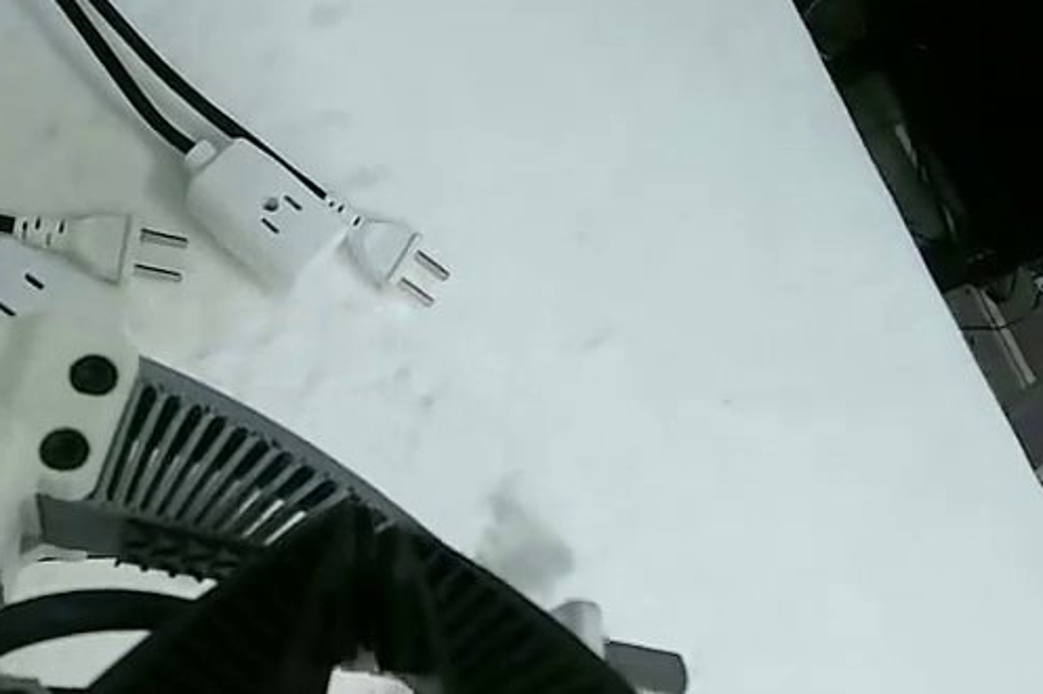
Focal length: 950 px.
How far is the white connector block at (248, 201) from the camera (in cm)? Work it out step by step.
Real size ≈ 4.7 cm
Endpoints: (191, 151), (314, 259)
Apparent size = √((314 − 191)² + (259 − 151)²) = 164 px
Depth = focal length × real size / apparent size = 950 × 4.7 / 164 = 27.2 cm
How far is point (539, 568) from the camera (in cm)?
30.6
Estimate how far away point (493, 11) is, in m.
0.317
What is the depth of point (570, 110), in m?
0.323
